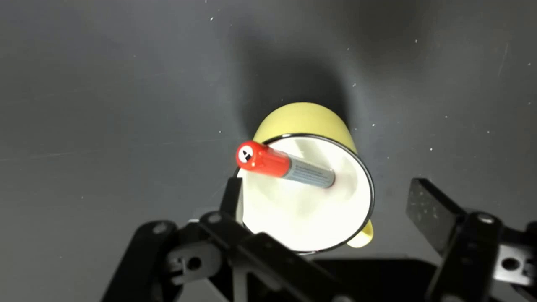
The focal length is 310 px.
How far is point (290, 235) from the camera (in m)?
0.224
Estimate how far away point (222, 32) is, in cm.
24.7
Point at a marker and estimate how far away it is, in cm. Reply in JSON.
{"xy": [265, 160], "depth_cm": 17.5}
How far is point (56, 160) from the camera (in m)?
0.321
